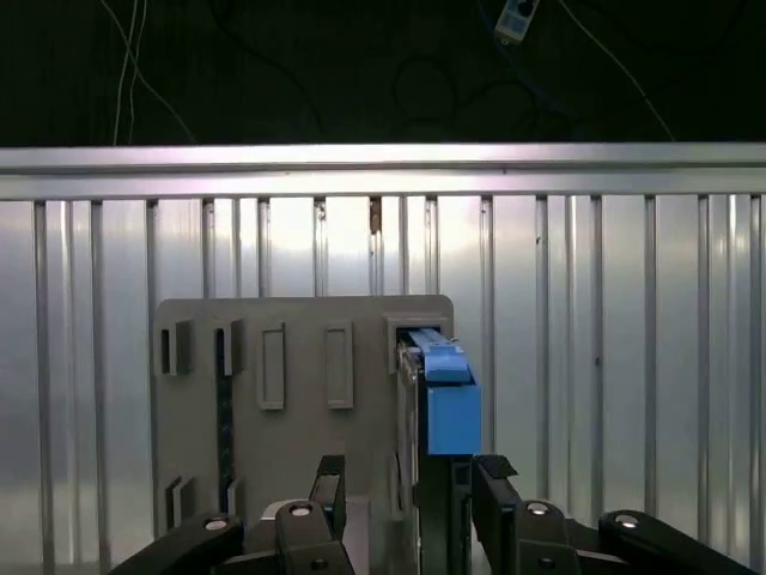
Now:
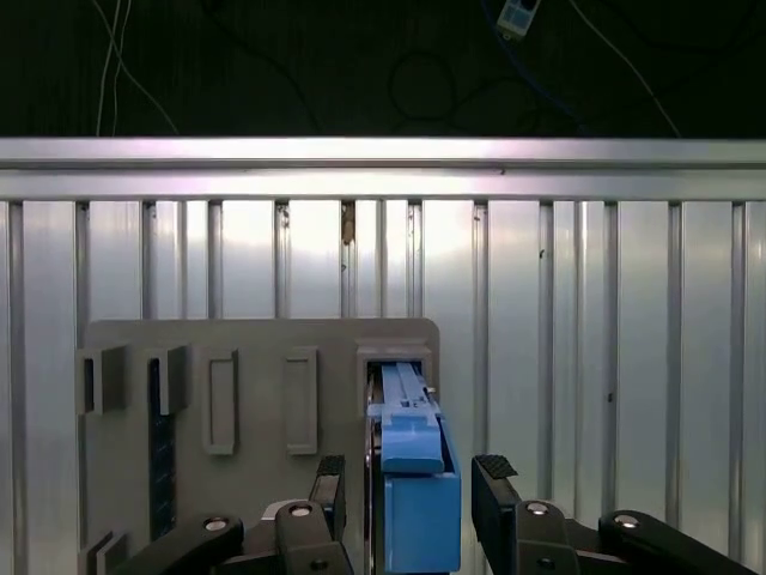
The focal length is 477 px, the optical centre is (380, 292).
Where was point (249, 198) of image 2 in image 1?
[292, 195]
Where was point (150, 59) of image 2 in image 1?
[164, 65]
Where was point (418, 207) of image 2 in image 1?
[434, 202]
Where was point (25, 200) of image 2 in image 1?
[104, 199]
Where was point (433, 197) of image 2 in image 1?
[447, 193]
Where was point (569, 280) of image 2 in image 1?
[561, 264]
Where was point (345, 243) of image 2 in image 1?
[372, 233]
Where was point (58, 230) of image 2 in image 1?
[132, 224]
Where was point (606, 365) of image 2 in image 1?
[593, 334]
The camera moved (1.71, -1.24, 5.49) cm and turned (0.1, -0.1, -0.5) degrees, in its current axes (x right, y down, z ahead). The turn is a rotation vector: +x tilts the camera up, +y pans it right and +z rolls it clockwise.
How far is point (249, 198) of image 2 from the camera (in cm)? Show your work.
In image 1: (292, 195)
Lens distortion: small
Corrected for the turn = (292, 195) rotated by (-0.1, 0.1, 0.5) degrees = (294, 195)
Shift in x = 294 - 249 = 45 px
Pixels from centre = 294 - 380 = -86 px
Depth = (focal length * move right - pixels from centre * move ahead) / shift = (477 * 1.71 - (-86) * 5.49) / 45 = (815.67 - (-472.14)) / 45 = 1287.81 / 45 = 28.6 cm
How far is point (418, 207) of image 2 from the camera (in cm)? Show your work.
In image 1: (434, 202)
Lens distortion: small
Corrected for the turn = (434, 202) rotated by (-0.1, 0.1, 0.5) degrees = (436, 203)
Shift in x = 436 - 418 = 18 px
Pixels from centre = 436 - 380 = 56 px
Depth = (focal length * move right - pixels from centre * move ahead) / shift = (477 * 1.71 - 56 * 5.49) / 18 = (815.67 - 307.44) / 18 = 508.23 / 18 = 28.2 cm
